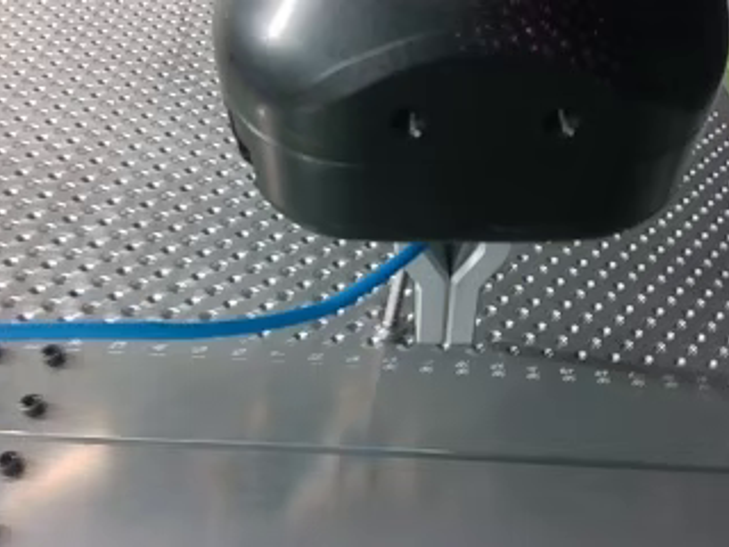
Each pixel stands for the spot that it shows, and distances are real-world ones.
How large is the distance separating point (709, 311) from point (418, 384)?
0.205m

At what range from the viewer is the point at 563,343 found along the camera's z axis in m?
0.396

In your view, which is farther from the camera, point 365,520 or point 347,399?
point 347,399

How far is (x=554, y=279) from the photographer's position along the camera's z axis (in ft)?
1.430

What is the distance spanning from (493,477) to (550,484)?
2.8cm

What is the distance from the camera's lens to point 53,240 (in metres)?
0.408

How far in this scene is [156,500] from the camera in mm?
299

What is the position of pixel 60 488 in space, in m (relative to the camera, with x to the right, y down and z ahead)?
(-0.129, 0.092, 0.298)

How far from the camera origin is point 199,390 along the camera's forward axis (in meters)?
0.343

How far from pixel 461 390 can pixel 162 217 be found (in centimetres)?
21.4

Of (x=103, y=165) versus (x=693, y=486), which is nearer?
(x=693, y=486)

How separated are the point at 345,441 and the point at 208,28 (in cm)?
43.5

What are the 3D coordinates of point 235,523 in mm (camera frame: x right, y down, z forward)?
(-55, 106, 295)

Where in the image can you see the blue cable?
(244, 327)

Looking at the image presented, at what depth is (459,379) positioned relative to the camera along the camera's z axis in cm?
36.7

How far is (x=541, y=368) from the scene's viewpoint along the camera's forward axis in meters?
0.380

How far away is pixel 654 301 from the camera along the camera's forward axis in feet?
1.415

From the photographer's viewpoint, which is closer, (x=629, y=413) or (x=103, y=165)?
(x=629, y=413)
